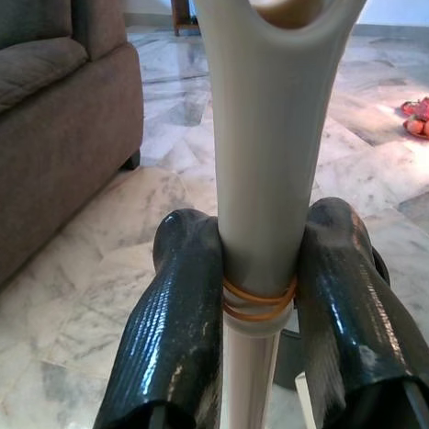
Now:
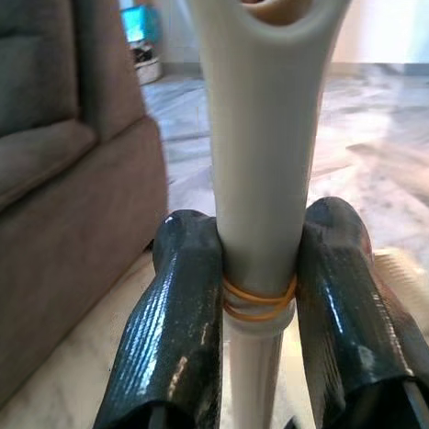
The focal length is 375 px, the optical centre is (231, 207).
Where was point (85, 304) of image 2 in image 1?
[79, 199]
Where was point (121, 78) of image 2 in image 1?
[108, 5]
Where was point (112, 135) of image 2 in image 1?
[100, 55]
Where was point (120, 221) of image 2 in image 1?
[107, 131]
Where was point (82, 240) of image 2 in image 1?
[78, 140]
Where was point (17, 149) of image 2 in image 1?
[25, 56]
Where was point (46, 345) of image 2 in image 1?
[50, 226]
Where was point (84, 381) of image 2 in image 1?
[81, 259]
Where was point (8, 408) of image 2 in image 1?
[18, 278]
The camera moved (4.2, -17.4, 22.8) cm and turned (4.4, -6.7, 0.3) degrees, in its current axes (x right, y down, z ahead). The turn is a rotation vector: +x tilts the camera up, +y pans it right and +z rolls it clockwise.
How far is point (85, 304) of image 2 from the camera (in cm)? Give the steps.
Same point in image 1: (79, 199)
Lens distortion: small
Corrected for the turn = (79, 199) rotated by (-4.4, 6.7, -0.3) degrees = (128, 228)
Shift in y = 228 - 304 = -76 px
Pixels from centre = 228 - 207 = 21 px
Depth = (focal length × move down - pixels from centre × move ahead) / shift = (375 × (-17.4) - 21 × 22.8) / (-76) = (-6525 - 478.8) / (-76) = -7003.8 / (-76) = 92.2 cm
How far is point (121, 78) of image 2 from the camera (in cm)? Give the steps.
Same point in image 1: (108, 5)
Lens distortion: small
Corrected for the turn = (108, 5) rotated by (-4.4, 6.7, -0.3) degrees = (158, 47)
Shift in x = 158 - 121 = 37 px
Pixels from centre = 158 - 231 = -73 px
Depth = (focal length × move right - pixels from centre × move ahead) / shift = (375 × 4.2 - (-73) × 22.8) / 37 = (1575 - (-1664.4)) / 37 = 3239.4 / 37 = 87.6 cm
